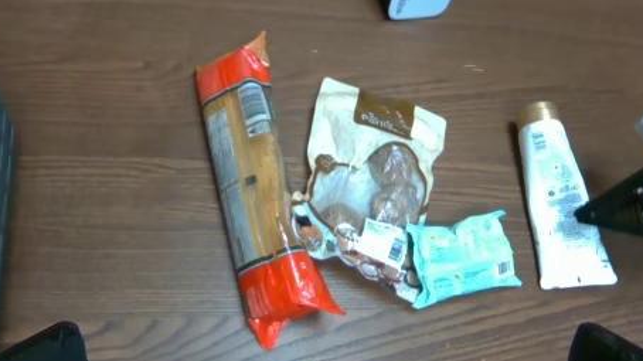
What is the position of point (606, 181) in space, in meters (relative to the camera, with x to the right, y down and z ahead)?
(0.355, 0.002, 0.570)

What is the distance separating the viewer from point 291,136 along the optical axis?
0.507 m

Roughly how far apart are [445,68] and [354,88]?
14.1 centimetres

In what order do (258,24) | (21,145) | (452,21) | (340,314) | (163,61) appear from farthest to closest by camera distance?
(452,21) > (258,24) > (163,61) > (21,145) > (340,314)

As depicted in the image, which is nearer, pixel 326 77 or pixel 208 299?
pixel 208 299

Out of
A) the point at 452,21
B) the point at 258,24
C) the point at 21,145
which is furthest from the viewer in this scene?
the point at 452,21

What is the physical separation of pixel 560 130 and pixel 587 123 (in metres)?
0.108

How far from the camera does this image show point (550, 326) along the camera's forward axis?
475mm

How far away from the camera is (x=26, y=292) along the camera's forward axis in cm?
39.2

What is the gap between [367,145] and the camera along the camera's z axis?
0.491 meters

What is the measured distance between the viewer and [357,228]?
45.0cm

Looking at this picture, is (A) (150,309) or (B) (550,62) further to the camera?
(B) (550,62)

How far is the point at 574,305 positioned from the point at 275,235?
335 millimetres

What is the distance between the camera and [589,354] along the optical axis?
8.1 centimetres

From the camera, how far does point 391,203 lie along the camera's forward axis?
1.545 feet

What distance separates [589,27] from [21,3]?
2.485 feet

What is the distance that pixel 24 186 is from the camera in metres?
0.429

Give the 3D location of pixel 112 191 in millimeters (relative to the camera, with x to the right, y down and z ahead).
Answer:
(-202, 11, 443)

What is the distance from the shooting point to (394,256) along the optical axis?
44.0 cm

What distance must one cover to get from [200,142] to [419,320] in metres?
0.287

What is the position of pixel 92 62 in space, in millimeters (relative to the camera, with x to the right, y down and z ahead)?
(-249, -128, 497)

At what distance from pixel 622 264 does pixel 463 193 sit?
20.1 cm

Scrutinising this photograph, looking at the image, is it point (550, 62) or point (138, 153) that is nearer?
point (138, 153)
